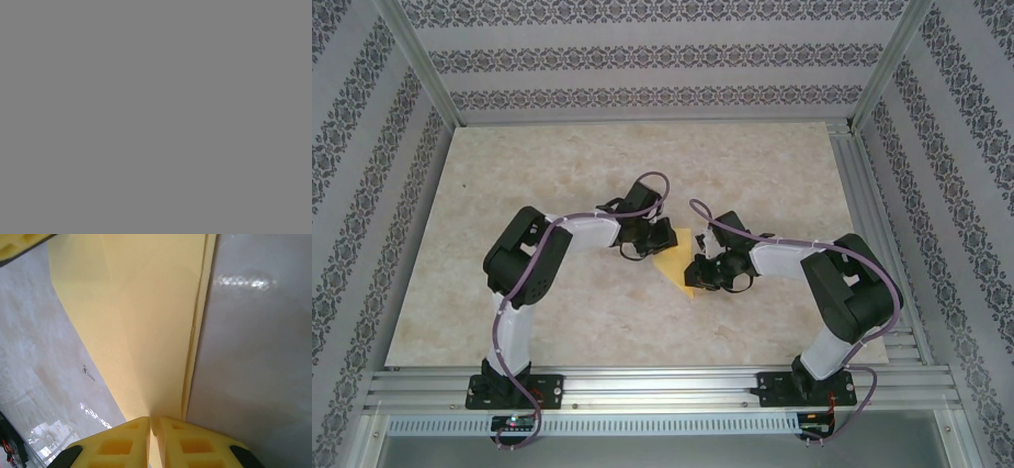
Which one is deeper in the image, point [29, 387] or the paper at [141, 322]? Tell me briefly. Point [29, 387], I'd say.
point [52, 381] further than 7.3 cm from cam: yes
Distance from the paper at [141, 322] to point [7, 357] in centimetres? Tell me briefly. Around 22.1 cm, point to point.
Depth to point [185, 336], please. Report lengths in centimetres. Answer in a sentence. Its depth is about 6.8 cm.
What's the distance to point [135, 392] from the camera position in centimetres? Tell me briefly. 9.5 cm or so.
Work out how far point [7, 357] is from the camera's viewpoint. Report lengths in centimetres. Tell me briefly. About 22.1 cm.
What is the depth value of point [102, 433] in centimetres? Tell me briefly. Roughly 7.2 cm.
